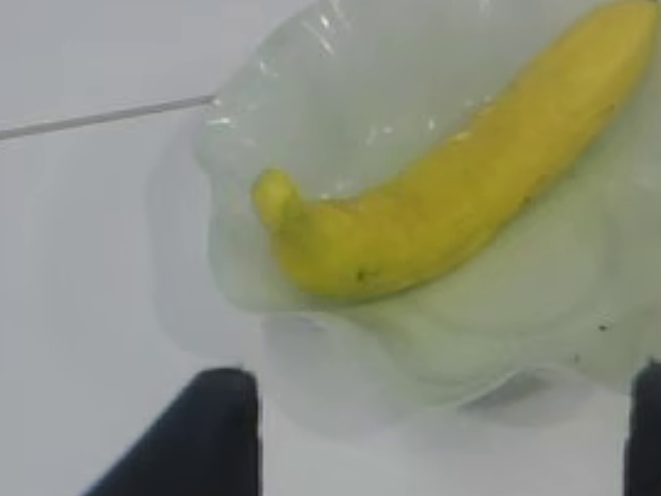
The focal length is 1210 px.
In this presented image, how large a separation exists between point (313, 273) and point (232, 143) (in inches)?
2.86

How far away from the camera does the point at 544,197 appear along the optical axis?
0.475 meters

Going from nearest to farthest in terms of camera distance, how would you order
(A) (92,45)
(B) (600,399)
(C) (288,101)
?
(B) (600,399), (C) (288,101), (A) (92,45)

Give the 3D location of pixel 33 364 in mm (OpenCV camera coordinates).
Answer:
(-107, 41, 452)

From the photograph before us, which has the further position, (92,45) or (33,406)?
(92,45)

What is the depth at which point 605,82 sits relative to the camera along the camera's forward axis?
0.453 metres

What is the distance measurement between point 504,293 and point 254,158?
0.106 metres

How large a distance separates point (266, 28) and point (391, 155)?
0.112 m

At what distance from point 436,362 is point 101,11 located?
0.843 feet

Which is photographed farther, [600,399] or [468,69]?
[468,69]

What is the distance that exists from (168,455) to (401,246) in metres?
0.327

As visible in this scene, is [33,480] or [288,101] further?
[288,101]

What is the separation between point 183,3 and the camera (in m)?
0.577

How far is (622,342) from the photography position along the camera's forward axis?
430 millimetres

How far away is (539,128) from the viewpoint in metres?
0.450

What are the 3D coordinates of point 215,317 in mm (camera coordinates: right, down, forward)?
(-43, 26, 458)

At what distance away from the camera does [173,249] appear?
0.481 meters

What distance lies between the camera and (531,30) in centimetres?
48.5

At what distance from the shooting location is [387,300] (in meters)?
0.448

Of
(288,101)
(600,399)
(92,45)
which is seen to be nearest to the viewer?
(600,399)

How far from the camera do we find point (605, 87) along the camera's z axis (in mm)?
454

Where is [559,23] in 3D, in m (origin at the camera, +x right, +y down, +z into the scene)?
(0.093, -0.091, 0.480)
